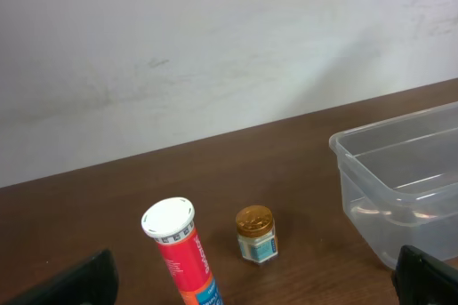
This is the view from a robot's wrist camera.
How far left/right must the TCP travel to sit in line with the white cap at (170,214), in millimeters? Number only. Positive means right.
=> -54
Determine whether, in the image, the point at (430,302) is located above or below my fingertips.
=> below
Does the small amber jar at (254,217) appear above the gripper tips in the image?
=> yes
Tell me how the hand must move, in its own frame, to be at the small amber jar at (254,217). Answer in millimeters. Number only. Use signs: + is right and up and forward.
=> (-4, -109, 168)
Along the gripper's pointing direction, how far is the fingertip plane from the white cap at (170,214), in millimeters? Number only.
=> 74
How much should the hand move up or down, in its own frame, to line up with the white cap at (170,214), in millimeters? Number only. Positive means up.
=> -36
